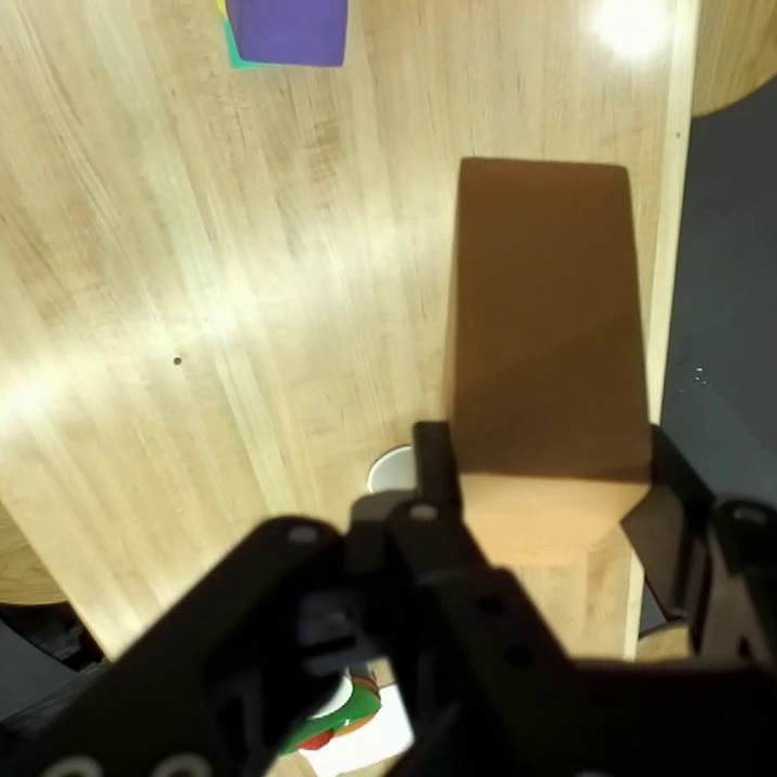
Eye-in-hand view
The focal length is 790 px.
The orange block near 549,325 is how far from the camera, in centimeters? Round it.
In camera coordinates, the orange block near 549,325 has a depth of 16 cm.

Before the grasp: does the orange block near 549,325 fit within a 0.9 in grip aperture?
no

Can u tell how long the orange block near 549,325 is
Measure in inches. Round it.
The length of the orange block near 549,325 is about 4 in.

